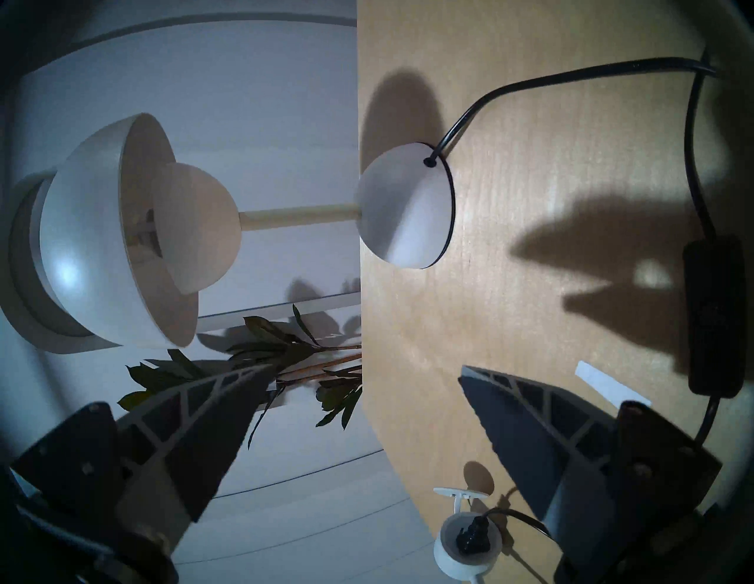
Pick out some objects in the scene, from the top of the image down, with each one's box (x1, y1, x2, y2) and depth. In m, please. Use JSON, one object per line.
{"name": "white table lamp", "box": [11, 114, 454, 348], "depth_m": 0.127}
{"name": "white round device", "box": [356, 143, 455, 269], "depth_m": 0.225}
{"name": "green leafy plant", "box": [118, 305, 362, 447], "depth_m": 1.281}
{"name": "white paper strip", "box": [575, 361, 651, 408], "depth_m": 0.128}
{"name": "black inline cord switch", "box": [456, 515, 491, 555], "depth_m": 0.201}

